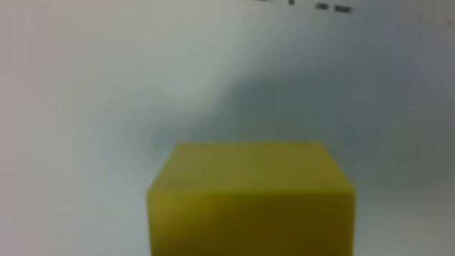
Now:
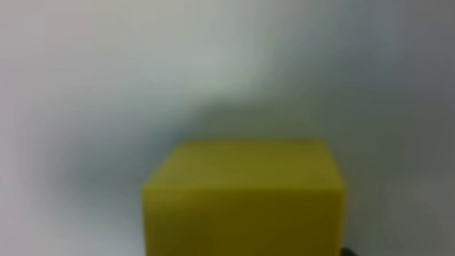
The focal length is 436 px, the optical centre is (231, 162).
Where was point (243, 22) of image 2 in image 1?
[241, 46]
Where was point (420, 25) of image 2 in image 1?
[360, 62]
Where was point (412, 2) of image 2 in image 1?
[355, 46]
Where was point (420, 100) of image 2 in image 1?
[357, 114]
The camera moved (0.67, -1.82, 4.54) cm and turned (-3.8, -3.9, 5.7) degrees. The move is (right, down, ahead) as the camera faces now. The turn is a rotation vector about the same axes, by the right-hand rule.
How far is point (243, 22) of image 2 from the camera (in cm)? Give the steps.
Same point in image 1: (241, 46)
Lens distortion: small
Corrected for the turn = (241, 46) rotated by (3.8, 3.9, -5.7) degrees = (258, 12)
Disparity in x = 258 - 243 = 15 px
Pixels from centre = 258 - 231 = 27 px
Depth = (focal length · move right - pixels from centre · move ahead) / disparity = (436 · 0.67 - 27 · 4.54) / 15 = (292.12 - 122.58) / 15 = 169.54 / 15 = 11.3 cm
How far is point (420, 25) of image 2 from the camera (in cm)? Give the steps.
Same point in image 1: (360, 62)
Lens distortion: small
Corrected for the turn = (360, 62) rotated by (3.8, 3.9, -5.7) degrees = (383, 14)
Disparity in x = 383 - 420 = -37 px
Pixels from centre = 383 - 231 = 152 px
Depth = (focal length · move right - pixels from centre · move ahead) / disparity = (436 · 0.67 - 152 · 4.54) / (-37) = (292.12 - 690.08) / (-37) = -397.96 / (-37) = 10.8 cm
